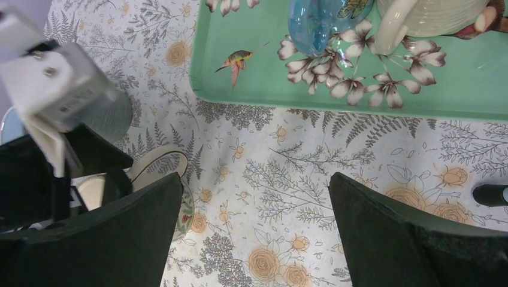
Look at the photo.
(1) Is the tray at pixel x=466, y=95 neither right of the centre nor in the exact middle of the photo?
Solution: No.
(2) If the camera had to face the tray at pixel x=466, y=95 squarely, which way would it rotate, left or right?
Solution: Right.
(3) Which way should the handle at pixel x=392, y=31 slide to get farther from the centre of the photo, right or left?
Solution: Right.
